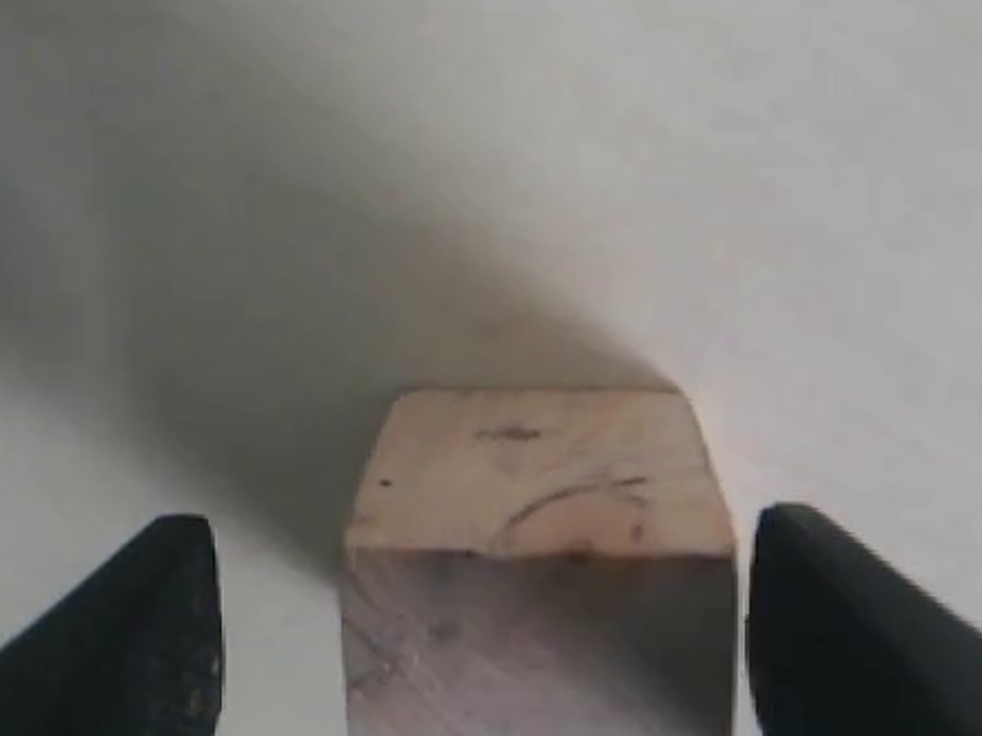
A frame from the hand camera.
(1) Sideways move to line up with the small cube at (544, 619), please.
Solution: Right by 0.6 centimetres.
